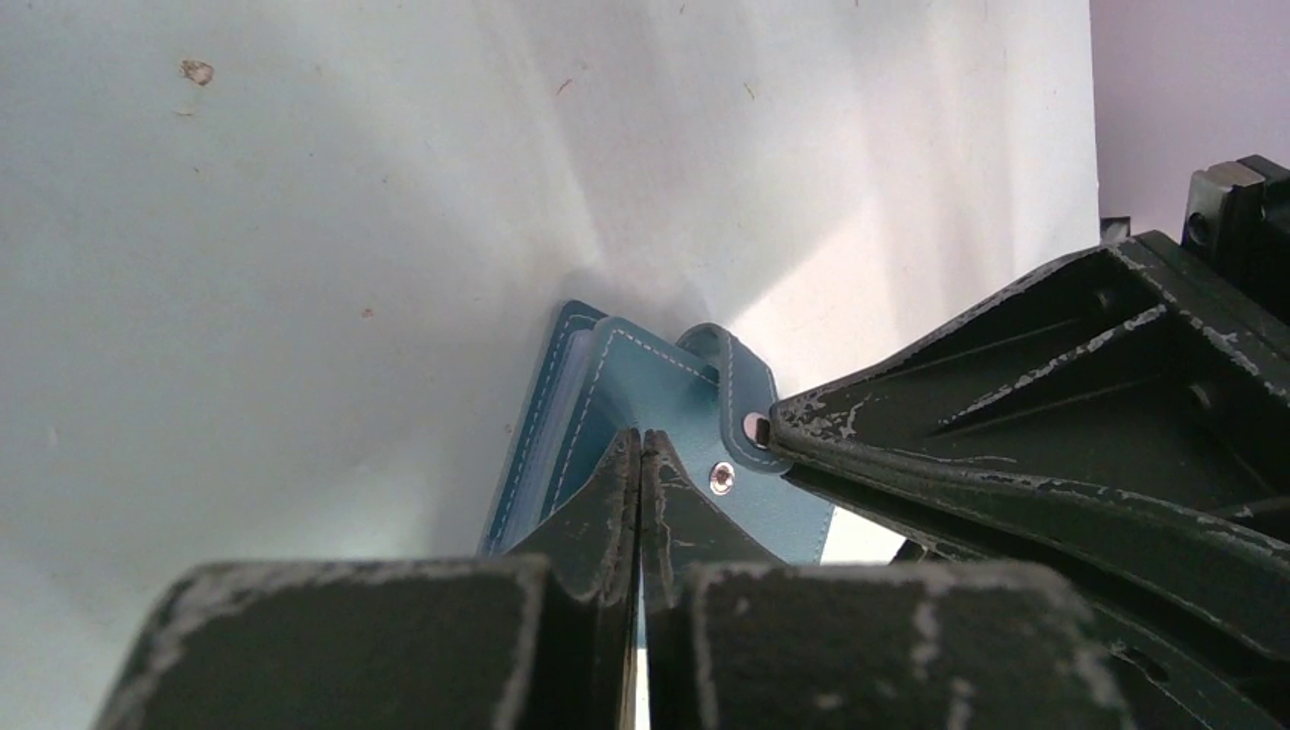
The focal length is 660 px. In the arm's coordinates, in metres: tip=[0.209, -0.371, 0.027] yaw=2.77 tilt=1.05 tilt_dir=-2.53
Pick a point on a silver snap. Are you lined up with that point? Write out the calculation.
Silver snap: pixel (723, 475)
Where the gripper would land if lowered straight down: (582, 433)
Error right in the image ≈ 0.032 m
Error up in the image ≈ -0.012 m
Image right, in the arm's axes = (cos(yaw), sin(yaw)) = (cos(2.77), sin(2.77)) = (-0.932, 0.363)
Image up, in the arm's axes = (-sin(yaw), cos(yaw)) = (-0.363, -0.932)
Move = error right * image right + error up * image up = 0.032 * (-0.932, 0.363) + (-0.012) * (-0.363, -0.932) = (-0.025, 0.023) m
Target = tip + move = (0.209, -0.371) + (-0.025, 0.023) = (0.184, -0.348) m
Distance to move = sqrt((-0.025)^2 + 0.023^2) = 0.034 m
Lined up (within 0.02 m)? 0.034 >= 0.02, so no
